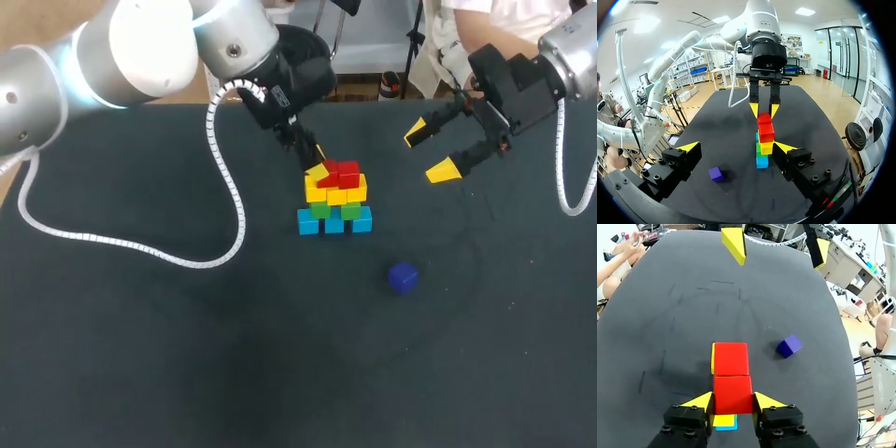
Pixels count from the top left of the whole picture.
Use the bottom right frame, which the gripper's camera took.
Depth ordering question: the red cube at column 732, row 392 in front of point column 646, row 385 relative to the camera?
yep
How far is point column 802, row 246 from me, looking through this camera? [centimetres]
209.6
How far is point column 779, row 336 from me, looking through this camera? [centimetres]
29.9
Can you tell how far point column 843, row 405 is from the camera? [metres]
0.255
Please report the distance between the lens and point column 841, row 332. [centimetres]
36.6
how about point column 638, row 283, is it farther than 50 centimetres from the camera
nope
